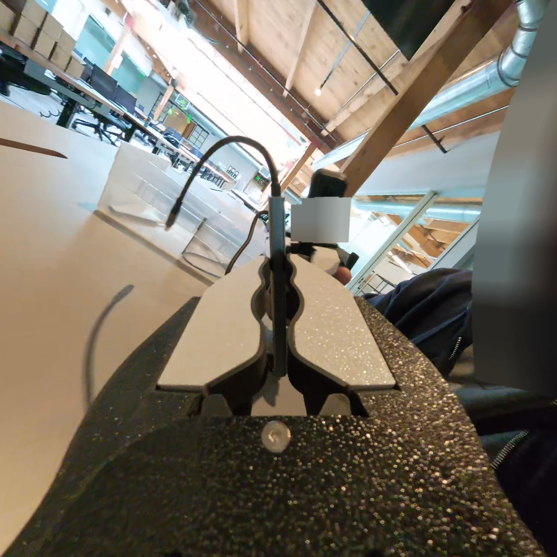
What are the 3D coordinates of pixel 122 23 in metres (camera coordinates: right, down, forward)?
(-3.251, -5.297, 4.863)

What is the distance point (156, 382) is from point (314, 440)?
44 mm

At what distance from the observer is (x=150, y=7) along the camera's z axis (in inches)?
183.68

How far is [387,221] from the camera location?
399.7 cm

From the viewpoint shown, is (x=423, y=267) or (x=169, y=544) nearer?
(x=169, y=544)

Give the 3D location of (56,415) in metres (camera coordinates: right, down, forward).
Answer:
(-0.118, 0.073, 0.124)

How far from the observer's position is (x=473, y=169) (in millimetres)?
2577

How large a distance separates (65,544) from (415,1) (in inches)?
103.10

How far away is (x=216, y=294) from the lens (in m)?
0.095

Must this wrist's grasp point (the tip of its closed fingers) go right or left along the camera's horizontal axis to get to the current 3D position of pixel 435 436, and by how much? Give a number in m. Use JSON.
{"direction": "right", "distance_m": 0.036}

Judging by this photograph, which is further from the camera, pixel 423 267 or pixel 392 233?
pixel 423 267

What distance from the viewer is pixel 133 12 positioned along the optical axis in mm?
4764

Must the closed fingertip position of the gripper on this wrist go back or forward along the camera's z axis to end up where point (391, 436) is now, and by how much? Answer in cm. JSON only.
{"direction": "back", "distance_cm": 9.4}

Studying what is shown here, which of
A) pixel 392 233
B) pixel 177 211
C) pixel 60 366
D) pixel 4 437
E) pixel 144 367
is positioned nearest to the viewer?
pixel 144 367

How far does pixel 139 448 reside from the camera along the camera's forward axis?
0.155 feet

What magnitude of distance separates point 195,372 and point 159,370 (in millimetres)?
10

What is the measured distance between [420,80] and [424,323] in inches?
77.10

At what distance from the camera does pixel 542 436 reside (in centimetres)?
22.1

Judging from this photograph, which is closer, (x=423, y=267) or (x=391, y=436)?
(x=391, y=436)

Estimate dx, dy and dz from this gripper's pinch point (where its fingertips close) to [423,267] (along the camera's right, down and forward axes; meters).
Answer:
(2.975, -0.206, 4.664)

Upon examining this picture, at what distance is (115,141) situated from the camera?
13.901 feet

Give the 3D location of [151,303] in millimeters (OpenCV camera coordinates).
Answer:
(-135, 27, 249)

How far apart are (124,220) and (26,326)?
0.789ft

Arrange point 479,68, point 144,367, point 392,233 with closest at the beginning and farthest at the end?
point 144,367, point 479,68, point 392,233

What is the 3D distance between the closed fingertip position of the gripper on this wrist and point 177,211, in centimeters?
20.1

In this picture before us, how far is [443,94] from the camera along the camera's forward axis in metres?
2.077

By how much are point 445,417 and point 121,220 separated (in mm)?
418
